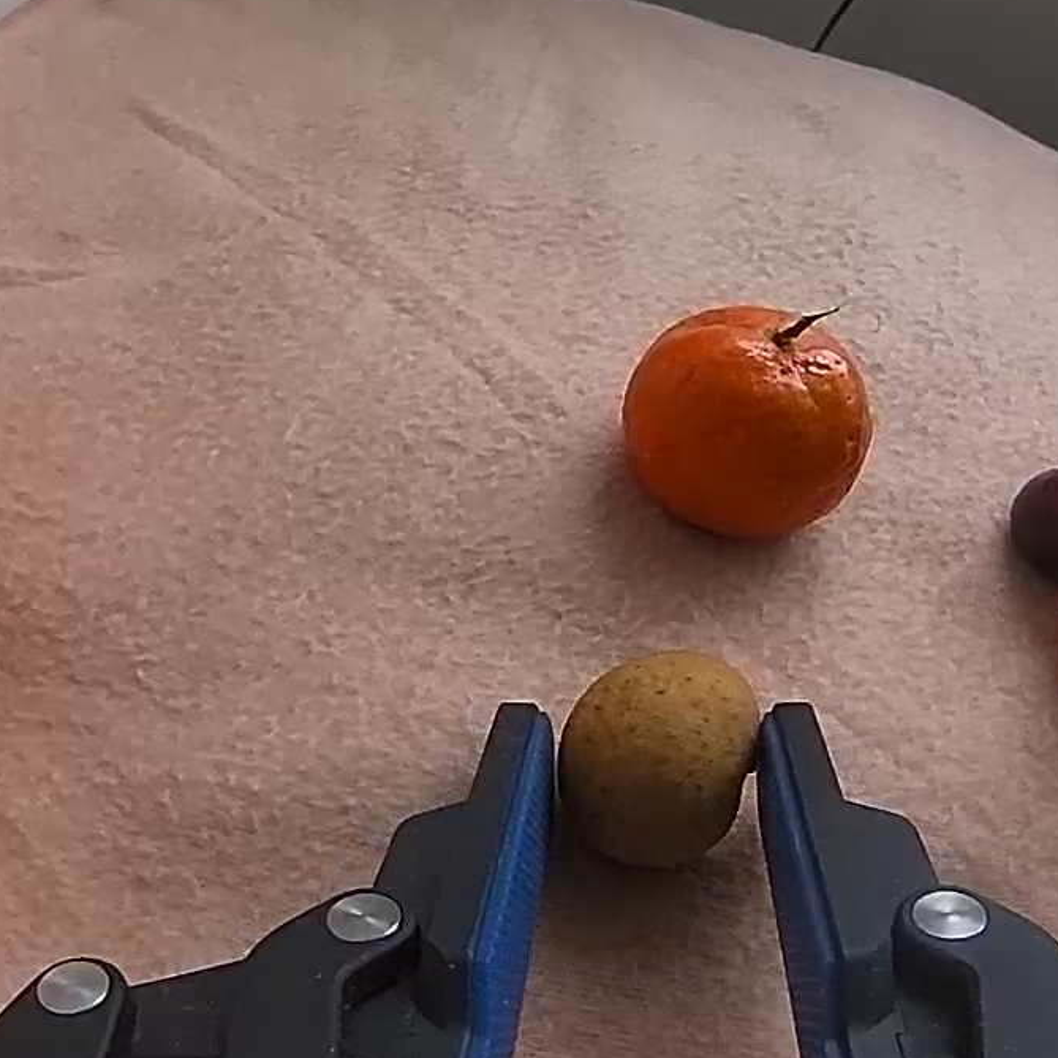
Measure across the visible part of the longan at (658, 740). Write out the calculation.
Actual span: about 2.7 cm
Endpoints: (638, 866), (673, 651)
Span in pixels = sqrt((673 - 638)^2 + (866 - 651)^2) = 218 px
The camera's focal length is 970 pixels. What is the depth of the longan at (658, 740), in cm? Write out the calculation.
Distance from the camera = focal length * actual span / span in pixels = 970 * 2.7 / 218 = 12.0 cm
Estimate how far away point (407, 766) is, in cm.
12.1
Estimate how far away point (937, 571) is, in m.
0.171
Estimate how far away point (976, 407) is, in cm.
20.3
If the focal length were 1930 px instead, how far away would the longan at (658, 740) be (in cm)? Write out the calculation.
Distance from the camera = focal length * actual span / span in pixels = 1930 * 2.7 / 218 = 23.9 cm
